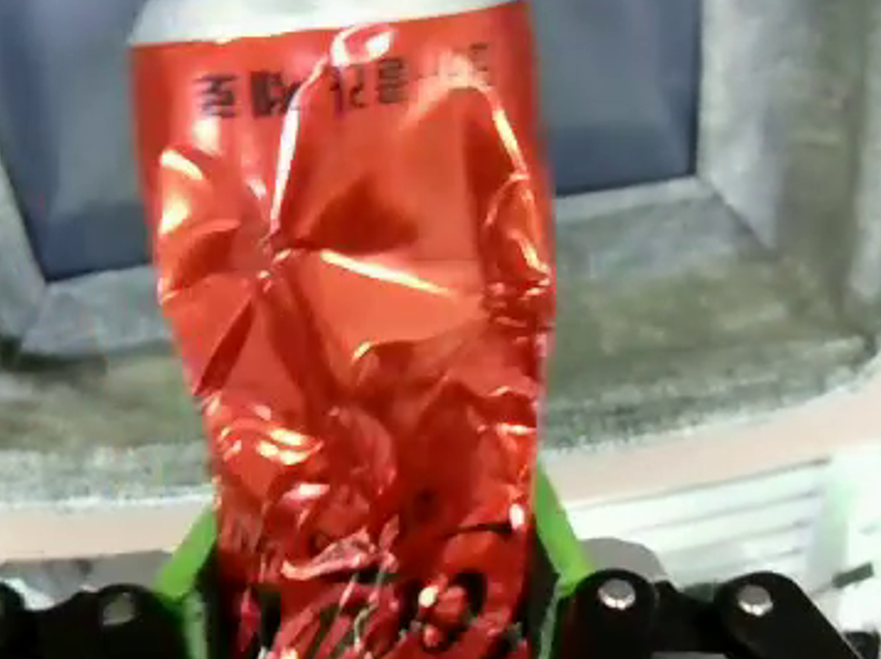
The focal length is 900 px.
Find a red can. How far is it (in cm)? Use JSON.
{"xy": [338, 116], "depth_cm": 9.0}
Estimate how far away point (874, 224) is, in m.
0.207
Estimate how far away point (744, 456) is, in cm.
32.6
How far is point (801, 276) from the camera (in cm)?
24.2
